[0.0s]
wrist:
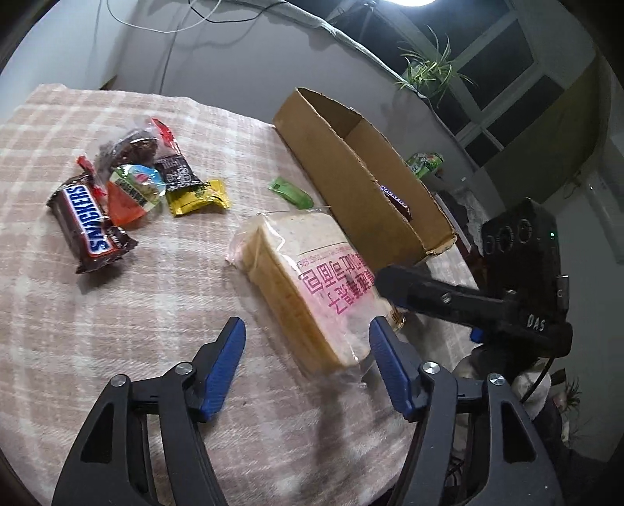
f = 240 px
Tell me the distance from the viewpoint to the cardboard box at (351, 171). ~20.5 cm
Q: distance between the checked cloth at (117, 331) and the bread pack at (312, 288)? ~10.8 cm
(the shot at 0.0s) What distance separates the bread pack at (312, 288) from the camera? ~13.0 cm
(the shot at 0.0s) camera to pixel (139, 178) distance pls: ~11.8 cm
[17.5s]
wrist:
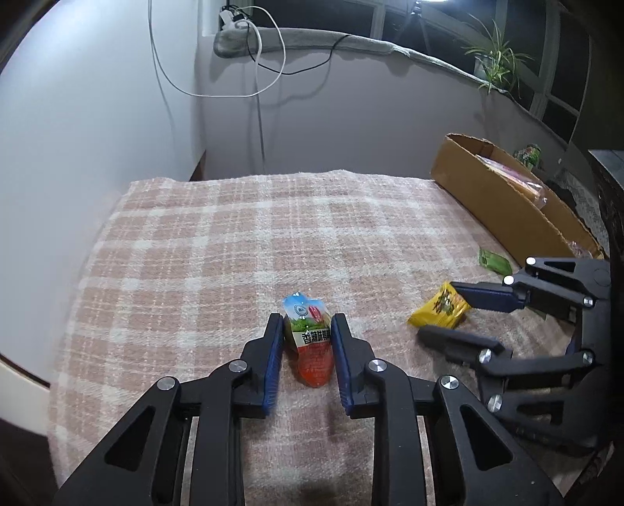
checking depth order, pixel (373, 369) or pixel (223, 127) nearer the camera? pixel (373, 369)
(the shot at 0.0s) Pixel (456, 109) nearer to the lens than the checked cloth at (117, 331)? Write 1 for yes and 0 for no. 0
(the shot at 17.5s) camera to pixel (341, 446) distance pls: ~8.5 cm
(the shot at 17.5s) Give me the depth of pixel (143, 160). ~24.5 cm
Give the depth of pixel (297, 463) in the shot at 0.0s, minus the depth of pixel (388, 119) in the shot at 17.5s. -43.9 cm
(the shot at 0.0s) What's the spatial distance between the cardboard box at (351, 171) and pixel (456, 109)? ~204.2 cm
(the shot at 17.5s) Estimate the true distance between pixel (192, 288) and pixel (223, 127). ~53.3 cm
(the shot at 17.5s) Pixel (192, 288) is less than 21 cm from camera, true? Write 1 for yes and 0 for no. 1
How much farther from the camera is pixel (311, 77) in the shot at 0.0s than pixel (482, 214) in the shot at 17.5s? 32.6 cm
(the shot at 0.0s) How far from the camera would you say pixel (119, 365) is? ~7.9 cm
